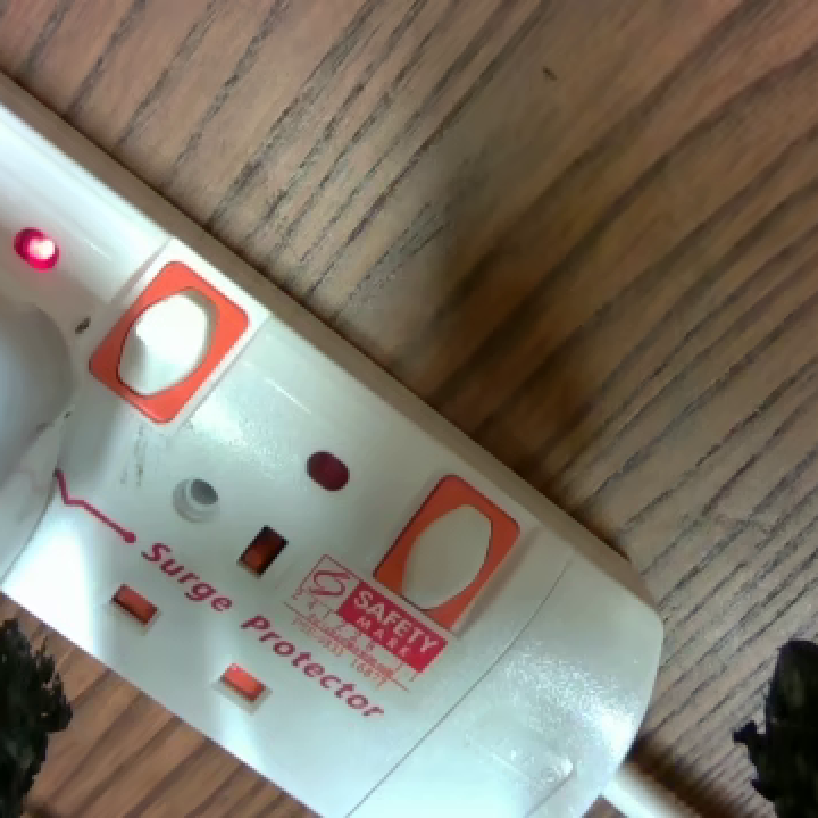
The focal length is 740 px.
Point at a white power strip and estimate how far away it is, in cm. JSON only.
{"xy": [291, 555], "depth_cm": 11.7}
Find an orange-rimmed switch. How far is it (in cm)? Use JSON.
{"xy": [457, 537], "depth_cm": 11.8}
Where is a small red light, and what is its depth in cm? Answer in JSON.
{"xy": [39, 251], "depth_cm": 11.0}
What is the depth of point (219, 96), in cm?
12.6
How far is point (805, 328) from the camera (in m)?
0.129
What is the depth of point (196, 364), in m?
0.113
